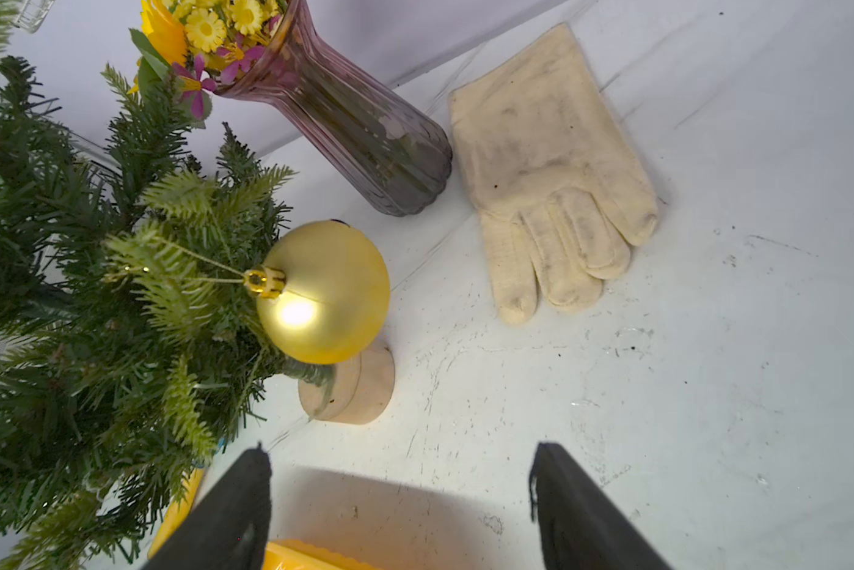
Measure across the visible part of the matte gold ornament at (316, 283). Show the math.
Actual size ≈ 7.0 cm
Edges: (283, 237), (363, 348)
Size in the image = √((363 − 283)² + (348 − 237)²) = 137 px
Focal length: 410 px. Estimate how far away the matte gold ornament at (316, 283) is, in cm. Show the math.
Depth = focal length × actual size / size in the image = 410 × 7.0 / 137 = 20.9 cm
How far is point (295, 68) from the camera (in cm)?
29.7
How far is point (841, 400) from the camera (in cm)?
20.8
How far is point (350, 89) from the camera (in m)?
0.334
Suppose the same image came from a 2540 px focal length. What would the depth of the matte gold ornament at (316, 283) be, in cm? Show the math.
Depth = focal length × actual size / size in the image = 2540 × 7.0 / 137 = 129.8 cm
